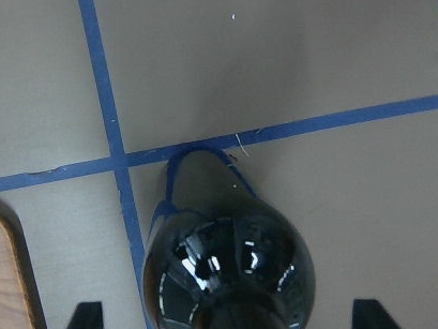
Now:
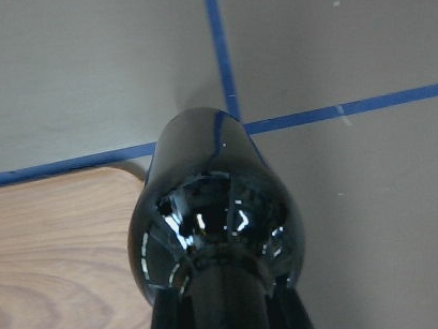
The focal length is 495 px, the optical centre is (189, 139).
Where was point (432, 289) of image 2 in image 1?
out of view
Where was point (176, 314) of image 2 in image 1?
on the gripper
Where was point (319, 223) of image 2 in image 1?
hidden
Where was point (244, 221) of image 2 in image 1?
moved
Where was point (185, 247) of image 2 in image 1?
moved
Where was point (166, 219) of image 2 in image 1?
moved
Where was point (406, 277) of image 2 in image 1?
out of view
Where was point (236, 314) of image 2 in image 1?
on the gripper
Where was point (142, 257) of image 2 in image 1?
moved
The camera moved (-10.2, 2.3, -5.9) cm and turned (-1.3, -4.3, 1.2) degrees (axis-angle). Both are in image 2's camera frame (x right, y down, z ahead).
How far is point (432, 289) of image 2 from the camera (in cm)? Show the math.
Same point in image 1: out of view, so can't triangulate
Estimated depth: about 43.6 cm
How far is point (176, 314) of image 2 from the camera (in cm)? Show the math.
Same point in image 1: it moves with the camera, so can't triangulate
Estimated depth: about 14.2 cm
